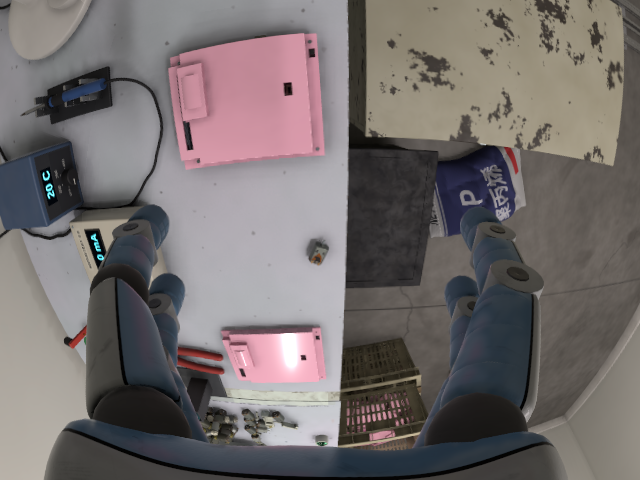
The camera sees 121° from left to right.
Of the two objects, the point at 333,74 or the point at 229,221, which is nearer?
the point at 333,74

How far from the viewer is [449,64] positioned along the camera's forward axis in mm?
417

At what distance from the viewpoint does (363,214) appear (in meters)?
0.855

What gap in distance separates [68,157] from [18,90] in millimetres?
186

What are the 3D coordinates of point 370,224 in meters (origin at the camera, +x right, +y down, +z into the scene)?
(0.146, -0.045, 0.869)

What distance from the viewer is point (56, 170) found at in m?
0.296

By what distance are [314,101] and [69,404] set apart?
84.5 cm

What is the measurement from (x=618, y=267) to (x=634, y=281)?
0.406m

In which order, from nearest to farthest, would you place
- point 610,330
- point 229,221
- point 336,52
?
point 336,52 → point 229,221 → point 610,330

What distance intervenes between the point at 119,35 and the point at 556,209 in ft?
5.497

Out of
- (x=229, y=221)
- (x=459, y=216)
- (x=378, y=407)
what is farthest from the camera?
(x=378, y=407)

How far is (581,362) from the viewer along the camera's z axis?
1.771 m

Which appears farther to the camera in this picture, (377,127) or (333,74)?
(377,127)

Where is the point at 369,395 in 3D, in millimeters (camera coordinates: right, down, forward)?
(222, 697, 1228)

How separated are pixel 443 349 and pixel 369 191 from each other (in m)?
1.189

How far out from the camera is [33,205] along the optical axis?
0.890 feet

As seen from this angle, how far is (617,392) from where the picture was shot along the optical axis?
1.578 metres

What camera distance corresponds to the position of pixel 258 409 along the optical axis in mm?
581

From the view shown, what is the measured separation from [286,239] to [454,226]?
0.891 meters

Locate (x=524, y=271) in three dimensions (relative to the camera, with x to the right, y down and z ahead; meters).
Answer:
(0.059, 0.009, 0.074)

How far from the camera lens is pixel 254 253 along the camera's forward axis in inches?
15.95

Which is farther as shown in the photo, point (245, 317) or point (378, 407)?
point (378, 407)

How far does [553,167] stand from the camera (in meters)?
1.073
